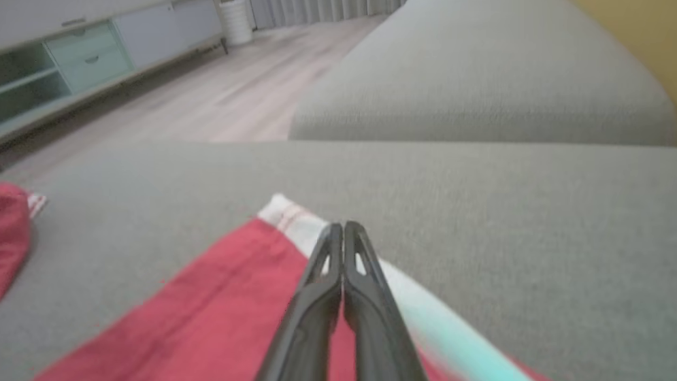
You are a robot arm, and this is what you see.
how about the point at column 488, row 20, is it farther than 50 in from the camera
No
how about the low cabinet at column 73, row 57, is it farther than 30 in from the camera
Yes
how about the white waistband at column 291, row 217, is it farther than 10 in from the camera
No
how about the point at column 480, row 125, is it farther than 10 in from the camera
Yes
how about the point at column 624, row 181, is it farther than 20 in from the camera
No
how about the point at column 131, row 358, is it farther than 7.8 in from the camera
No
